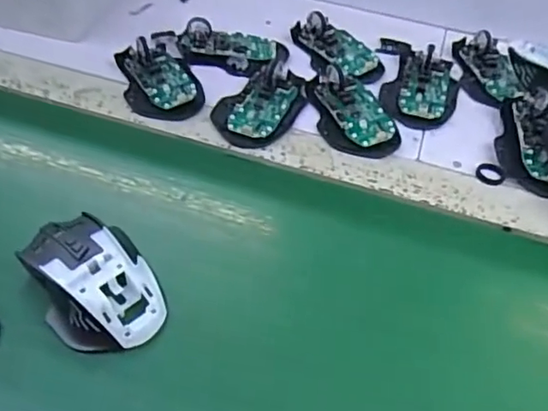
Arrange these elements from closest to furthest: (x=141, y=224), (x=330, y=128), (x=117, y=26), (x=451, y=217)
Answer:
(x=141, y=224), (x=451, y=217), (x=330, y=128), (x=117, y=26)

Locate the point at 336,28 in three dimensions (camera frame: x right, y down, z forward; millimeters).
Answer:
(71, -201, 645)

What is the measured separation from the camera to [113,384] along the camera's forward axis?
351 mm

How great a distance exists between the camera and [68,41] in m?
0.594

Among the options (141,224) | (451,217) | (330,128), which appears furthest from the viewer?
(330,128)

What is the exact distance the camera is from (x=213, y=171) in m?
0.489

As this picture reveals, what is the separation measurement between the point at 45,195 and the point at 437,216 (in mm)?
319

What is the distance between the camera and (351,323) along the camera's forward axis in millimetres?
446

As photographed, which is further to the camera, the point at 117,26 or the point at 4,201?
the point at 117,26

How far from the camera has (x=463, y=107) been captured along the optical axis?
0.572 m

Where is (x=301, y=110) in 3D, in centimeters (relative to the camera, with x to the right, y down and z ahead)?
(2.7, -9.4, 55.4)

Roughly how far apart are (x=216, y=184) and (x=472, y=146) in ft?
0.797

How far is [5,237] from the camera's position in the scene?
40.0 centimetres

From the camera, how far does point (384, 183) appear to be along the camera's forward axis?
1.614 feet

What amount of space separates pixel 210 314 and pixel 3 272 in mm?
145

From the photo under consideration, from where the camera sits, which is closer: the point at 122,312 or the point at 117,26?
the point at 122,312

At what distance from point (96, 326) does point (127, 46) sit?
339 mm

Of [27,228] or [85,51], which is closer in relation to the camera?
[27,228]

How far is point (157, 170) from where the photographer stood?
18.85 inches

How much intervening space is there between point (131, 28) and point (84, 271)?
13.70 inches

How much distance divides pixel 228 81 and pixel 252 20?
0.128 m

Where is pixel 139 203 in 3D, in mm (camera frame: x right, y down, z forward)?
(-107, -2, 448)

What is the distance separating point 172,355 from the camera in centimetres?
37.6
